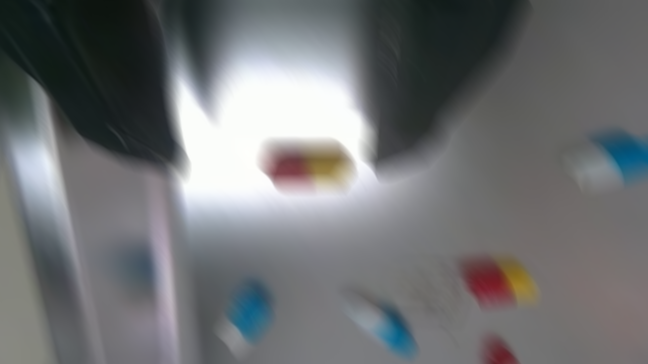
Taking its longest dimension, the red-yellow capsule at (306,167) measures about 2.1 centimeters.
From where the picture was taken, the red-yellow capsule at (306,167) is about 11.9 centimeters away.
